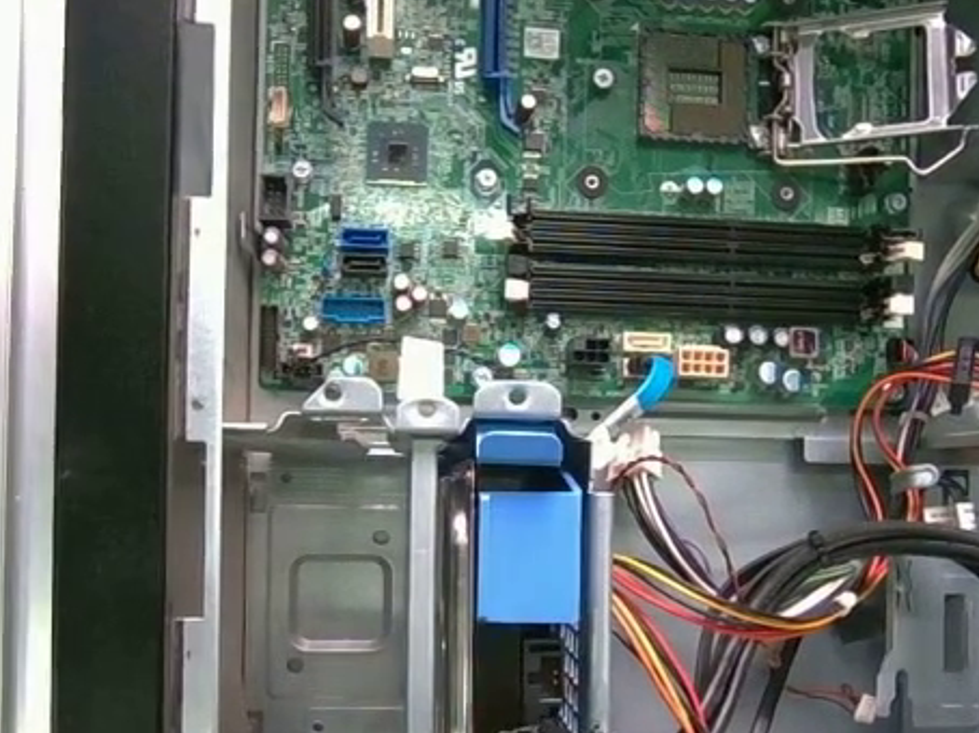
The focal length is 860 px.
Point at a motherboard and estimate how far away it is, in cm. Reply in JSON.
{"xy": [522, 171], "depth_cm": 31.4}
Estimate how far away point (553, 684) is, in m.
0.176
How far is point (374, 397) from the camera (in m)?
0.166
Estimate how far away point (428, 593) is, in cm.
17.2
